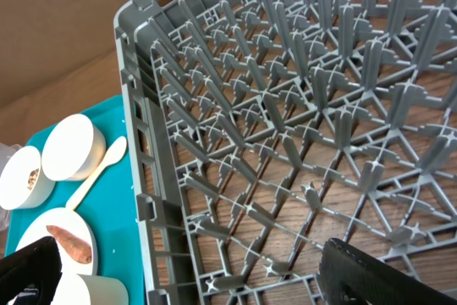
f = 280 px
Judging by the image, how wide do you think the white bowl located at (74, 148) is?
a) 55cm b) 12cm c) 20cm d) 33cm
Answer: b
please estimate depth for the white bowl located at (74, 148)
a) 46cm b) 26cm
Answer: a
